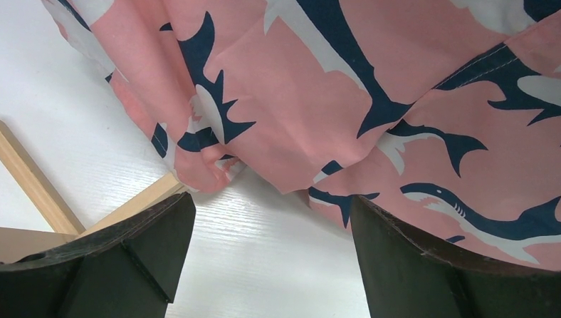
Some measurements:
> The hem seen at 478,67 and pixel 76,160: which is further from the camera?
pixel 76,160
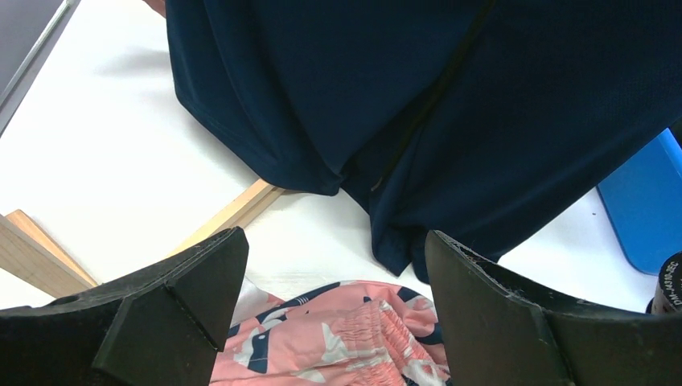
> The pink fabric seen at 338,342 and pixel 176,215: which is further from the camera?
pixel 176,215
